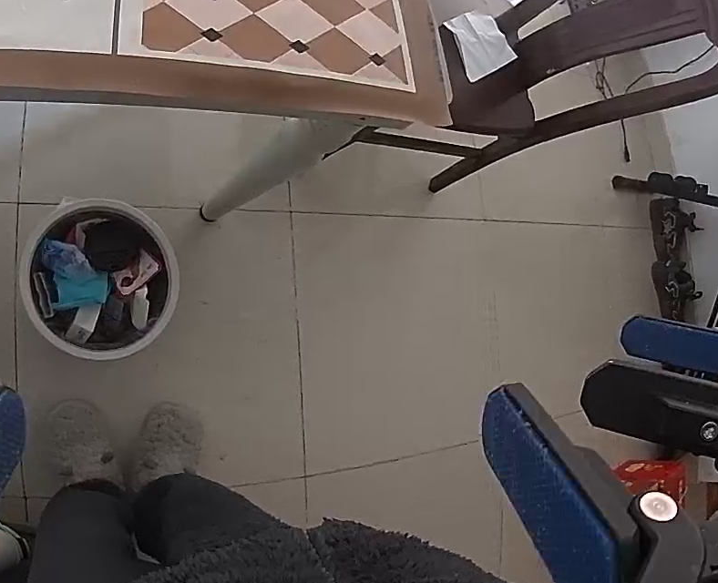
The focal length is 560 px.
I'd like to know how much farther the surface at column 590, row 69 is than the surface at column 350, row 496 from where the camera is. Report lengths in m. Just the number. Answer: 0.76
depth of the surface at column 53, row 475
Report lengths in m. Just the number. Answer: 0.92
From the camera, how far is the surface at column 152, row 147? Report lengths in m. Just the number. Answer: 1.09
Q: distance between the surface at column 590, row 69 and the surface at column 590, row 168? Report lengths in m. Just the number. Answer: 0.47
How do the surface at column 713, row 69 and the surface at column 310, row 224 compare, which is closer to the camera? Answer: surface at column 713, row 69
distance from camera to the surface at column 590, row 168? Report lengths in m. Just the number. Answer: 1.86
